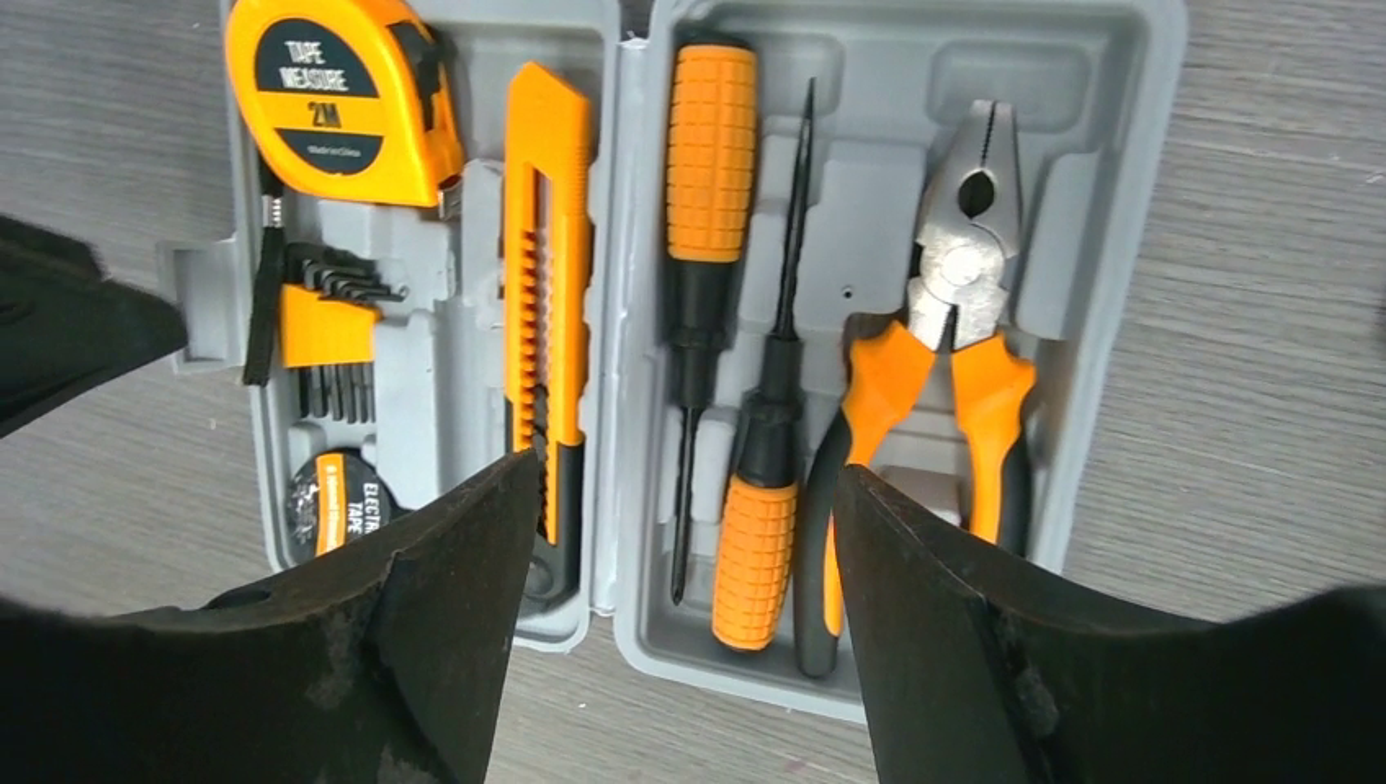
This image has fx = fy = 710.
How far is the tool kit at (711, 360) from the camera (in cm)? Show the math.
Physical span: about 26.6 cm
Edges: (175, 360), (1107, 360)
Span in the image = 1107 - 175 = 932 px
Depth = focal length * physical span / span in the image = 710 * 26.6 / 932 = 20.3 cm
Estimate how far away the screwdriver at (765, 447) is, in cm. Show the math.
Physical span: about 15.6 cm
Edges: (743, 648), (804, 100)
Span in the image = sqrt((804 - 743)^2 + (648 - 100)^2) = 551 px
Depth = focal length * physical span / span in the image = 710 * 15.6 / 551 = 20.1 cm
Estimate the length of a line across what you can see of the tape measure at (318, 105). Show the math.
Physical span: about 6.0 cm
Edges: (239, 105), (450, 105)
Span in the image = 450 - 239 = 211 px
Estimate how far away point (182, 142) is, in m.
0.242
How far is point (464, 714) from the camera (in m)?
0.104
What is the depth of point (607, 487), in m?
0.213
